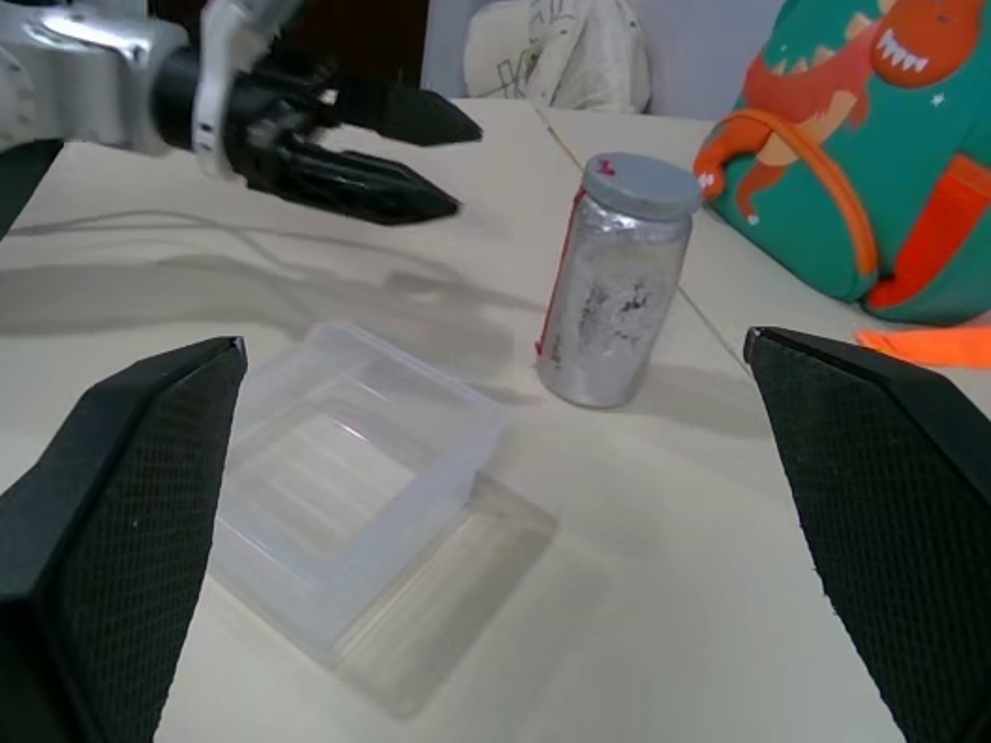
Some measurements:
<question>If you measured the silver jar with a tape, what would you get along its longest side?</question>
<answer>around 122 mm</answer>
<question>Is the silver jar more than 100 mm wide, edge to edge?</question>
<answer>Nope</answer>
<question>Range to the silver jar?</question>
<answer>Roughly 312 mm.</answer>
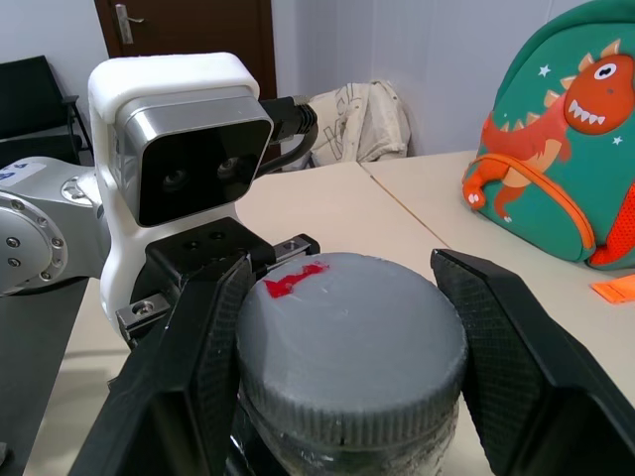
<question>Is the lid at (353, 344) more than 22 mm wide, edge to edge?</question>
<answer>Yep</answer>
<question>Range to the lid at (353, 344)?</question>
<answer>Roughly 73 mm.</answer>
